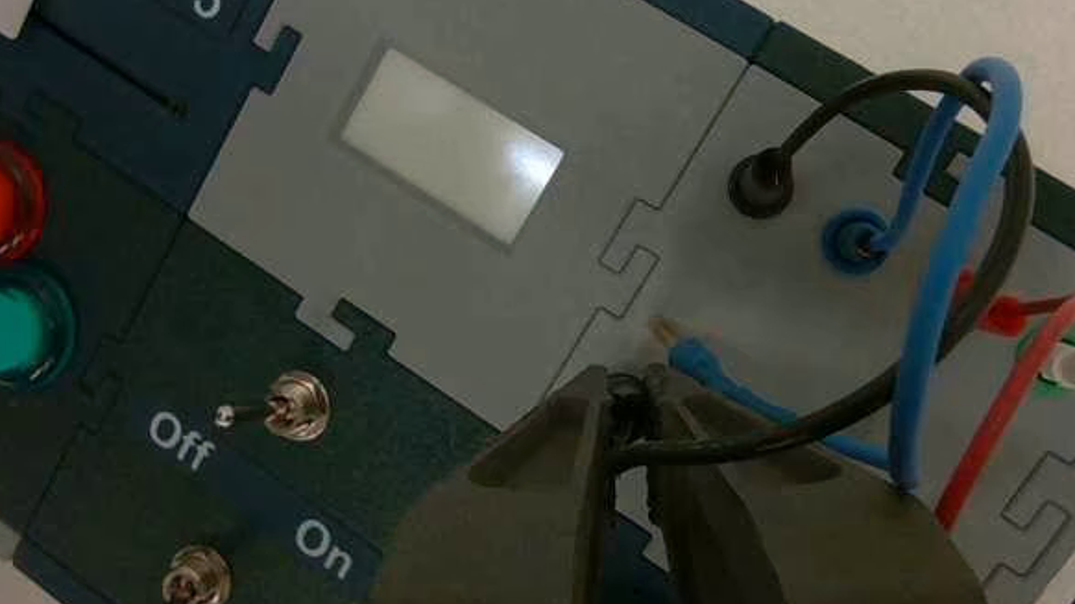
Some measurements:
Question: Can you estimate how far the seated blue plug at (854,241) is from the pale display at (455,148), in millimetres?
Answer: My estimate is 91 mm.

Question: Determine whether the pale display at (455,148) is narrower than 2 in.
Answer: Yes.

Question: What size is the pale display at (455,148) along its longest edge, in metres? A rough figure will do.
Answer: It's 0.05 m long.

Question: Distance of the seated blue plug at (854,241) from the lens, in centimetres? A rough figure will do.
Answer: I'd estimate 16 cm.

